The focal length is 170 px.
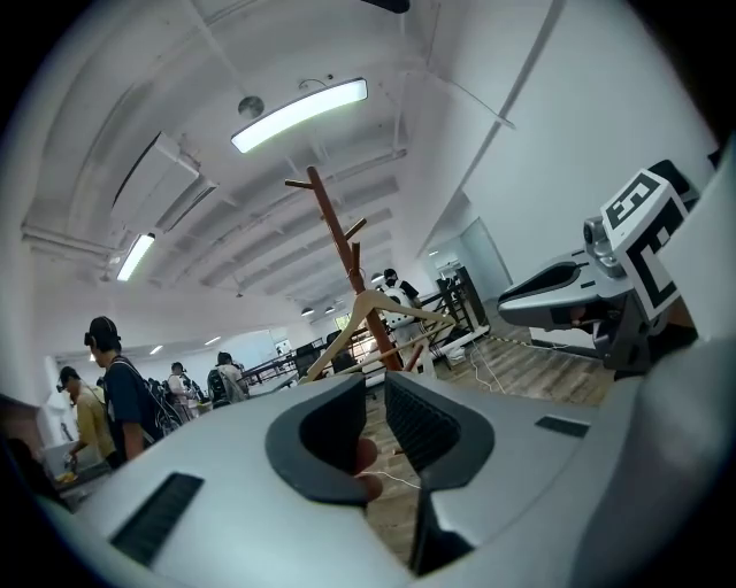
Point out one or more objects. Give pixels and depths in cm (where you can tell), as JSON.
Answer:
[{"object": "rack", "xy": [339, 241], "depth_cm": 44.7}, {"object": "hanger", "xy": [369, 307]}]

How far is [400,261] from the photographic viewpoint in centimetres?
483.3

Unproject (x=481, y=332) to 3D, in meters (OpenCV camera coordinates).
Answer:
(1.972, 0.723, 2.751)

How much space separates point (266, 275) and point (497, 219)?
186.29 inches

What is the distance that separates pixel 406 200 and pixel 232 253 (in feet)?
12.776

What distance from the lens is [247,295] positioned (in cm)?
413.9

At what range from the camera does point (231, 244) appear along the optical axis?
278.5cm

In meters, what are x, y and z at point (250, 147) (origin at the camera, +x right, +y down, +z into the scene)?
(-0.989, -1.193, 1.008)

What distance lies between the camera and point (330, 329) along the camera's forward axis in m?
4.994

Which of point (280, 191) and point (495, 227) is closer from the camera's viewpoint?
point (495, 227)

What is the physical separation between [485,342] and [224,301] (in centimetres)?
556.1

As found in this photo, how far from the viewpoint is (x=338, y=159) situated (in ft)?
6.980

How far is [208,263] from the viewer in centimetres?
281.1

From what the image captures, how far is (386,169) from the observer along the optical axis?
2.916m

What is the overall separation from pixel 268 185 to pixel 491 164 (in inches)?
106.79

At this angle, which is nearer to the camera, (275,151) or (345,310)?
(275,151)

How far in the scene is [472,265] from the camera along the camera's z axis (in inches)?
175.00

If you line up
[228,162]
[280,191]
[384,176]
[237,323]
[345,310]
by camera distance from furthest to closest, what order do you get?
[345,310] → [237,323] → [384,176] → [280,191] → [228,162]
